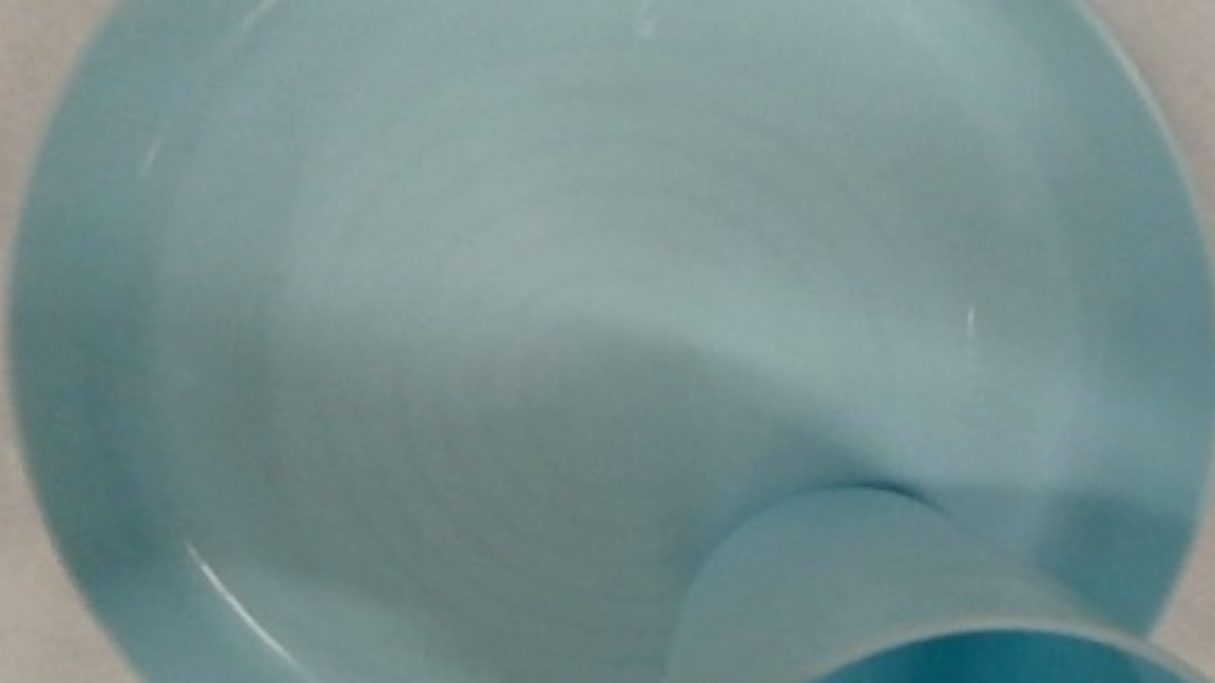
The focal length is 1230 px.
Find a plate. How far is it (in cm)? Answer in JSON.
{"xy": [596, 169], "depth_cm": 18.8}
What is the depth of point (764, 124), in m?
0.186
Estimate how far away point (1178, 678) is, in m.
0.162
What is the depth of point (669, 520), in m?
0.210
